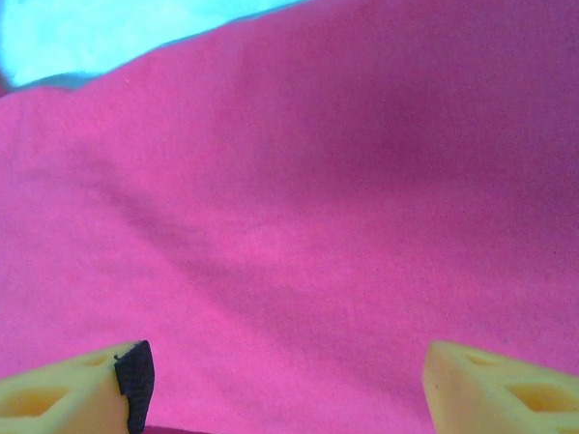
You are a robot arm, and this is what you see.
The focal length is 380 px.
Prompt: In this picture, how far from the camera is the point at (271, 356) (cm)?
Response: 17.8

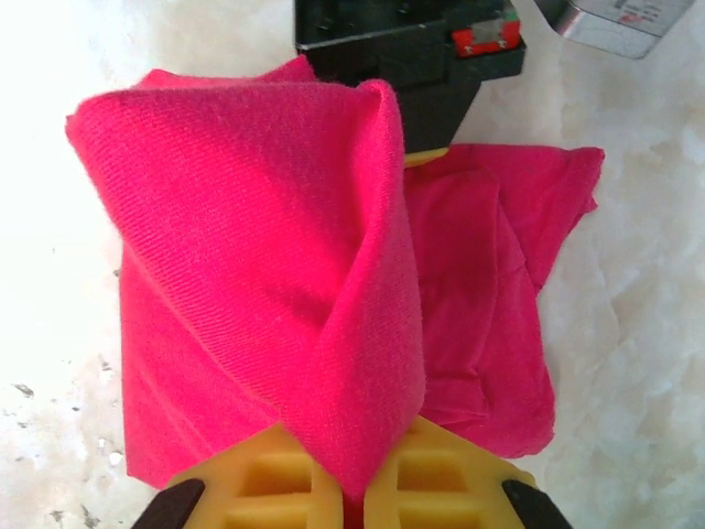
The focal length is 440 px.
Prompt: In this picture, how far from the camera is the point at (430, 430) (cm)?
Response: 8.0

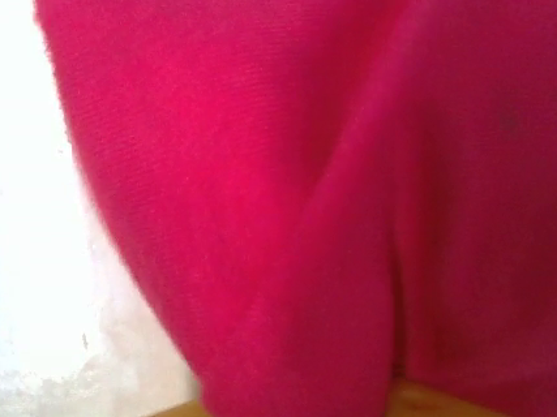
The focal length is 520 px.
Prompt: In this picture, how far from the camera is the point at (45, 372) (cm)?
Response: 9.3

